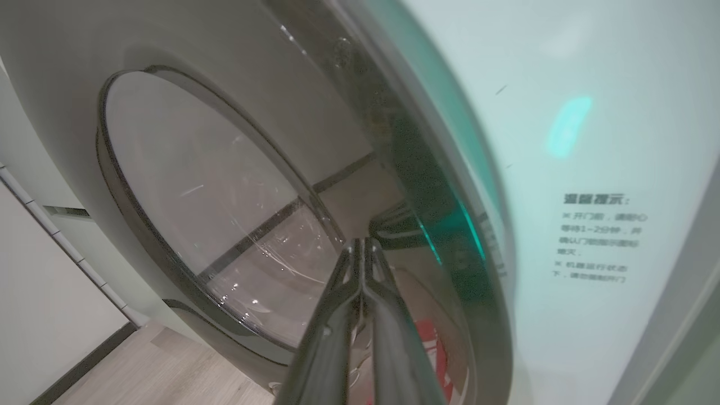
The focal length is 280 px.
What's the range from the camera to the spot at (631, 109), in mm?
102 mm.
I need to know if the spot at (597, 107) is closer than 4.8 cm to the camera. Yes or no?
No.
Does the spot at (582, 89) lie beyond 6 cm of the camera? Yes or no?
Yes.
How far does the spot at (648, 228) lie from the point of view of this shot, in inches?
4.8 in.
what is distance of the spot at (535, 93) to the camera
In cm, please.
11.0 cm.
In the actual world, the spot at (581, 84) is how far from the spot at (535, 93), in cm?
1.6 cm.
